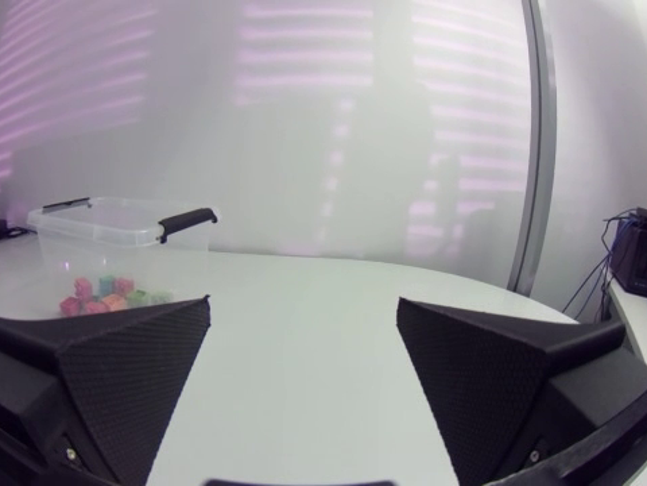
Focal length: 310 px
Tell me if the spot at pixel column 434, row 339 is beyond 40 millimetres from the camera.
yes
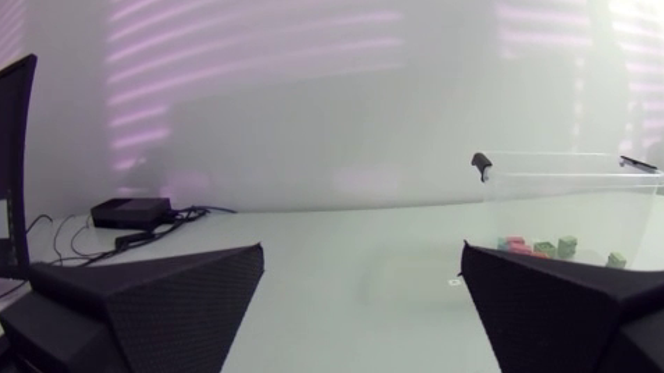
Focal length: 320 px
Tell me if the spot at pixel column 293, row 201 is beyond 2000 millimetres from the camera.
no
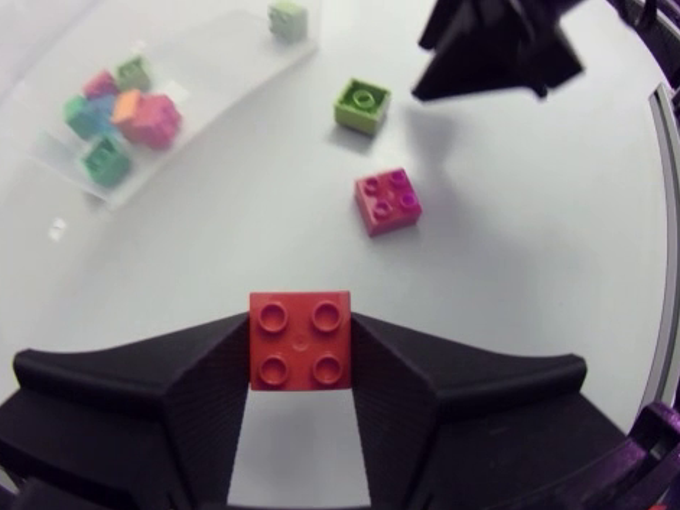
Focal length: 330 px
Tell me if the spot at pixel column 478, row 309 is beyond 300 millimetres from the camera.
no
